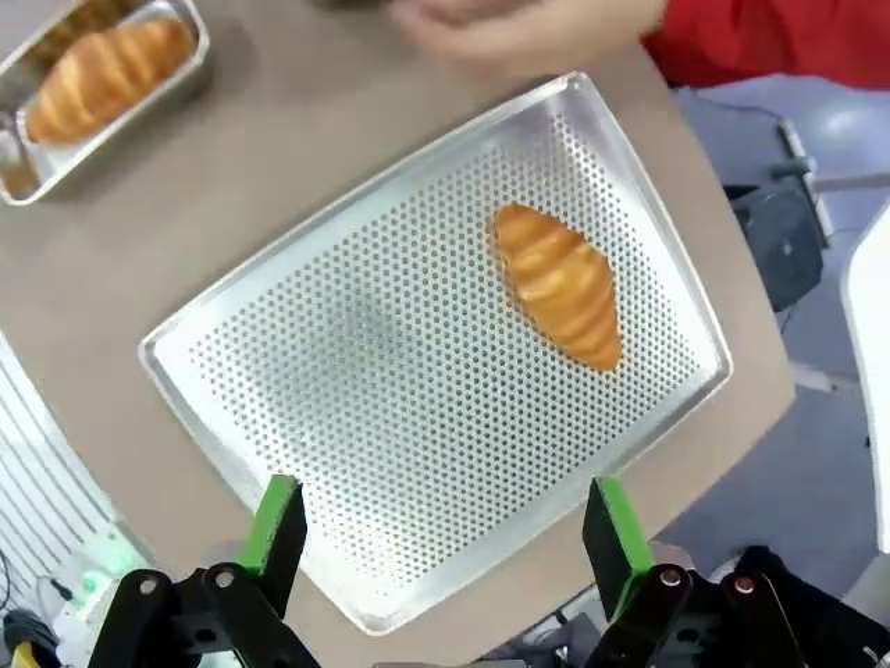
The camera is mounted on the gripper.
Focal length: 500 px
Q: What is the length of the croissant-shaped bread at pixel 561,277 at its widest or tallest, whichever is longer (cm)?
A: 14 cm.
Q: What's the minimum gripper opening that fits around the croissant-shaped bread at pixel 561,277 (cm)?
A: 7 cm.
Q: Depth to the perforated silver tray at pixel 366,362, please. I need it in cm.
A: 36 cm.
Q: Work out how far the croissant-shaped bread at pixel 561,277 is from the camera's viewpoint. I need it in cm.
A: 34 cm.
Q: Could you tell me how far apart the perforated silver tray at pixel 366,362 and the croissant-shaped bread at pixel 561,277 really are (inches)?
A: 6 in.
